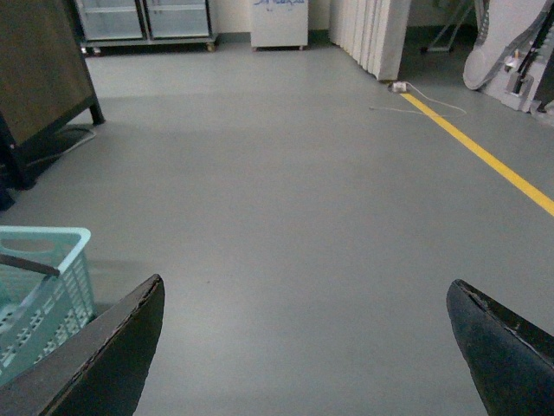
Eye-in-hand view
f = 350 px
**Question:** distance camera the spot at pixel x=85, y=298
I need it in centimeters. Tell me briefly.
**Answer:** Looks like 68.2 cm.

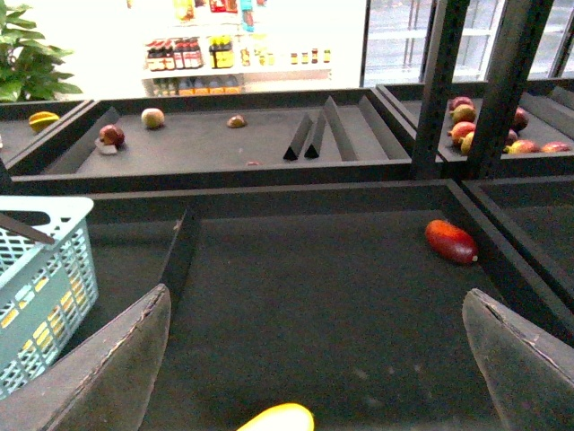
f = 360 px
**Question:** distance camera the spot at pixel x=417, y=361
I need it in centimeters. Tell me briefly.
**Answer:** Looks like 53.1 cm.

